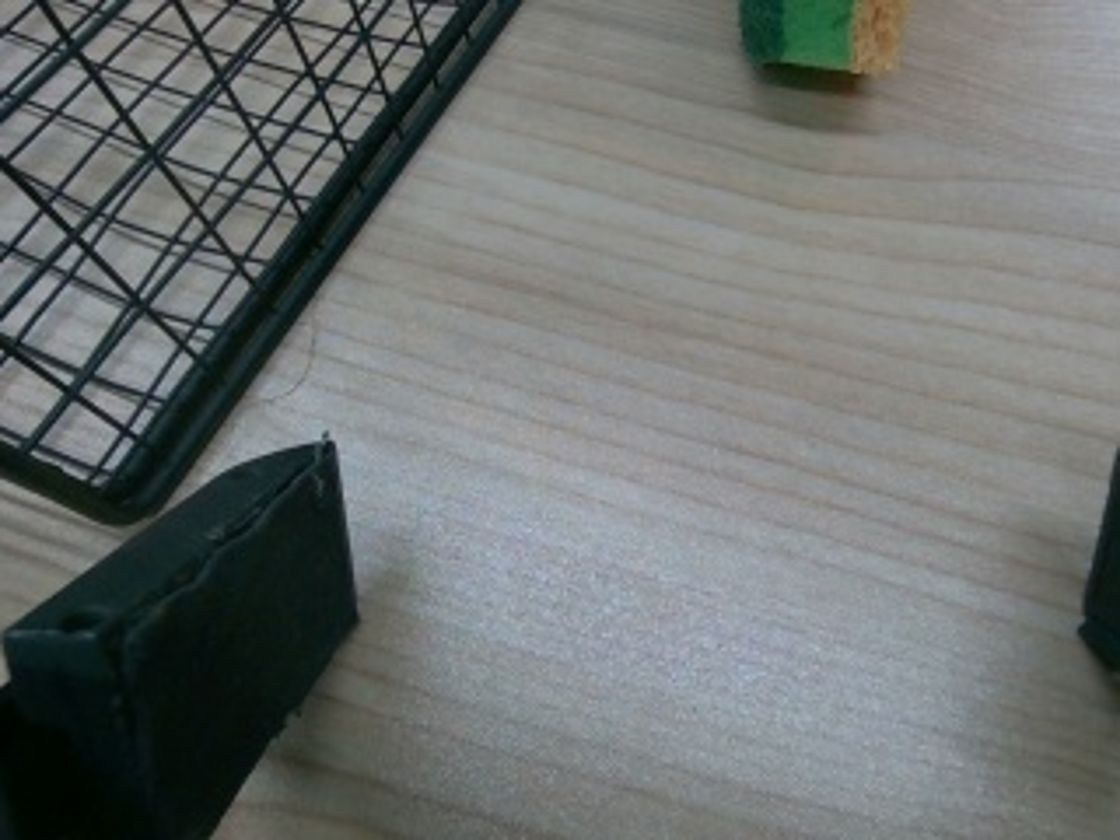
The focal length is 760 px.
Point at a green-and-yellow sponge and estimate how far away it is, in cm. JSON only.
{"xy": [796, 43], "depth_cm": 12.3}
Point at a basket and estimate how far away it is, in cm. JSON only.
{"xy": [113, 232], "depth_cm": 12.2}
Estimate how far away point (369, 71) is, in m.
0.14
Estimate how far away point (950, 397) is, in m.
0.11
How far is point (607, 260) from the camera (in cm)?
12.0
